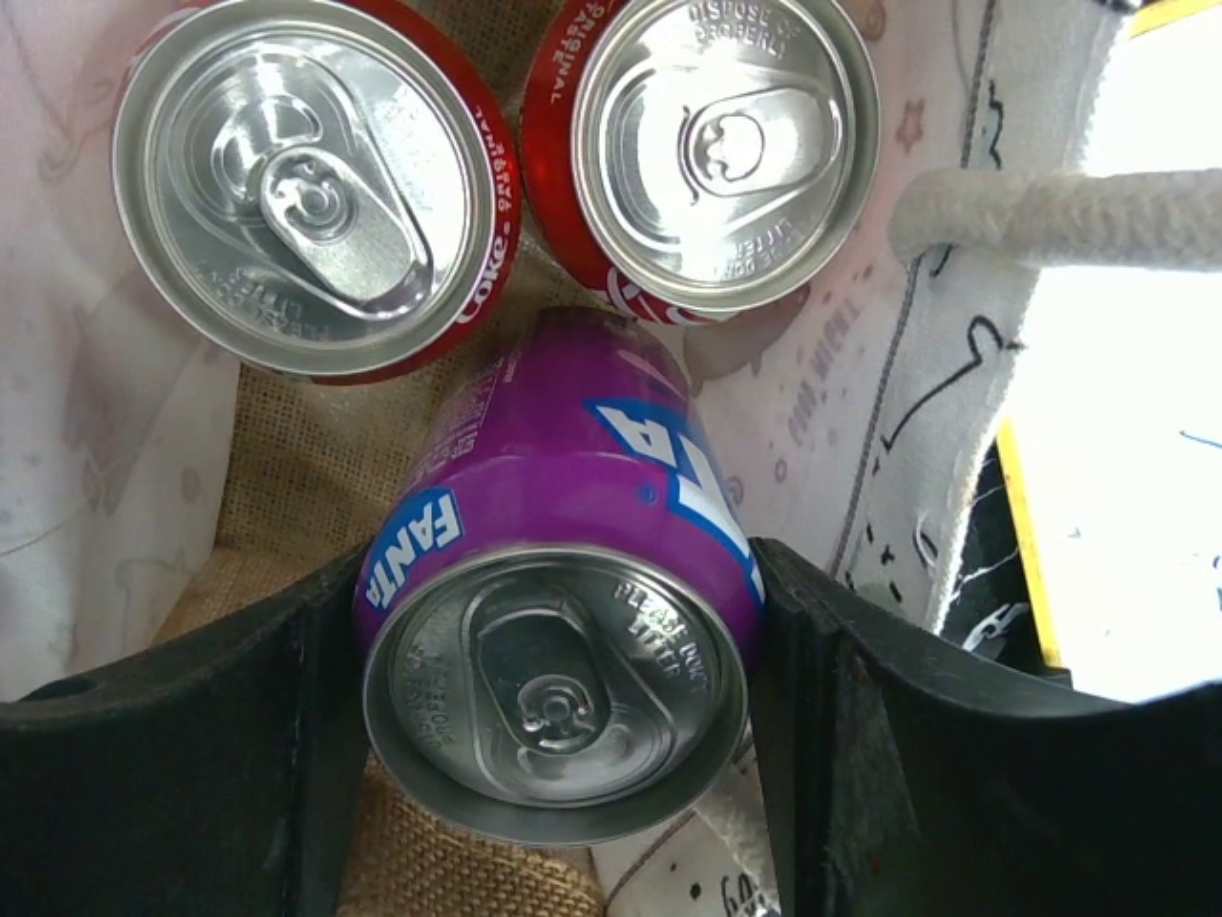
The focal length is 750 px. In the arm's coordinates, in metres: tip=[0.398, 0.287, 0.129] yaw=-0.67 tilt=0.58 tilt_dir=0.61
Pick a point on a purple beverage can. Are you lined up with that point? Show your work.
Purple beverage can: pixel (562, 587)
Spot straight below the gripper: (571, 550)
Gap right in the image: about -0.009 m
Gap up in the image: about 0.018 m (measured parallel to the ground, though from here the point appears below the landing spot)
Image right, in the arm's axes = (cos(yaw), sin(yaw)) = (cos(-0.67), sin(-0.67)) = (0.784, -0.621)
Image up, in the arm's axes = (-sin(yaw), cos(yaw)) = (0.621, 0.784)
Move = gap right * image right + gap up * image up = -0.009 * (0.784, -0.621) + 0.018 * (0.621, 0.784) = (0.004, 0.020) m
New position = tip + move = (0.398, 0.287) + (0.004, 0.020) = (0.402, 0.307) m
Distance to move = sqrt(0.004^2 + 0.020^2) = 0.02040 m
Lined up (within 0.02 m)? 0.02040 >= 0.02, so no
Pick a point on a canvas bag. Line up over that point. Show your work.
Canvas bag: pixel (846, 444)
Spot straight below the gripper: (571, 550)
Gap right in the image: about 0.046 m
Gap up in the image: about 0.026 m
Image right, in the arm's axes = (cos(yaw), sin(yaw)) = (cos(-0.67), sin(-0.67)) = (0.784, -0.621)
Image up, in the arm's axes = (-sin(yaw), cos(yaw)) = (0.621, 0.784)
Move = gap right * image right + gap up * image up = 0.046 * (0.784, -0.621) + 0.026 * (0.621, 0.784) = (0.052, -0.008) m
New position = tip + move = (0.398, 0.287) + (0.052, -0.008) = (0.450, 0.279) m
Distance to move = sqrt(0.052^2 + (-0.008)^2) = 0.053 m
Lined up to begin with (within 0.02 m)? 0.053 >= 0.02, so no
